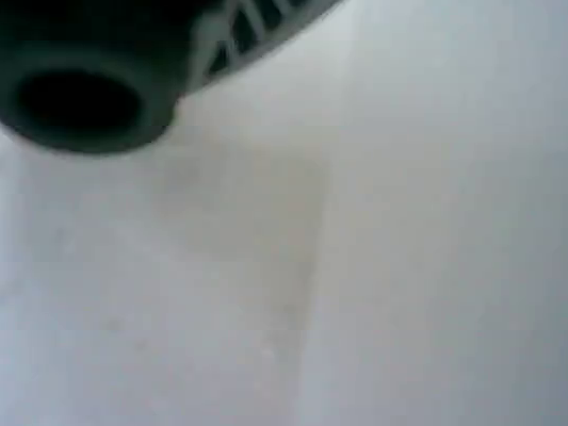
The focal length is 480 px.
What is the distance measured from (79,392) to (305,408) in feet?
0.252

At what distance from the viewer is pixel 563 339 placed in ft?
0.580

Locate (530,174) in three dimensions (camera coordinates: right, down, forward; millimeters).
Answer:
(81, -13, 165)

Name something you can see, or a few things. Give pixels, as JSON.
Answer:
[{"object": "black sleeve", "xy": [79, 100]}]

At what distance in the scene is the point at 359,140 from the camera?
156 millimetres

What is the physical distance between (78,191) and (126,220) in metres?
0.017

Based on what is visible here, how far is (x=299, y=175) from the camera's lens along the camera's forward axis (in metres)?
0.156

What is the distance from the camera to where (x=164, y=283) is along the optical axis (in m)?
0.156

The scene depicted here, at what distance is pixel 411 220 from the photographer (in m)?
0.163

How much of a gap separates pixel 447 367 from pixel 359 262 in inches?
2.01

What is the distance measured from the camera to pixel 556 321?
0.575ft

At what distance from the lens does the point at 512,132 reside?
162 millimetres

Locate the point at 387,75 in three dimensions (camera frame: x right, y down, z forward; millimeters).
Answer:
(32, -43, 154)

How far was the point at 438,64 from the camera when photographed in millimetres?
155

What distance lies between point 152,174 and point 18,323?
6.5 cm
